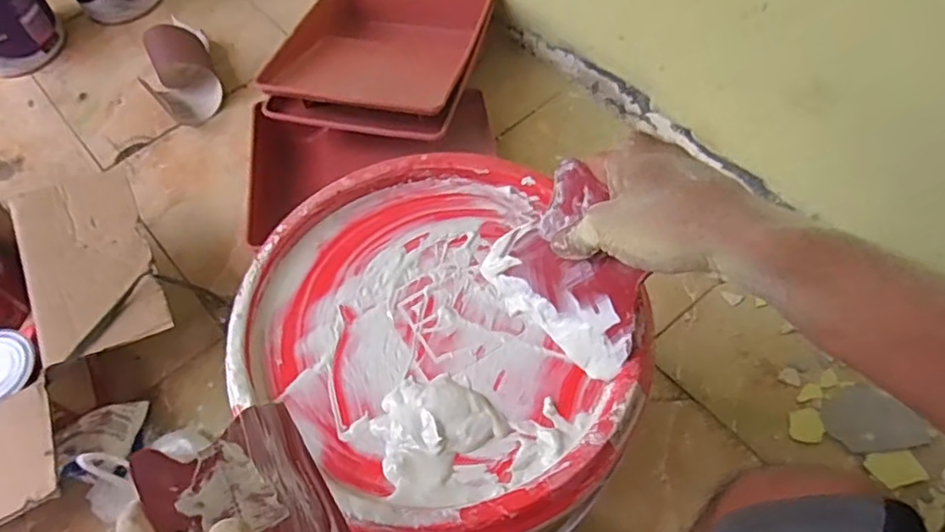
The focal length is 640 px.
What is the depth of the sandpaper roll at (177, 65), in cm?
108.7
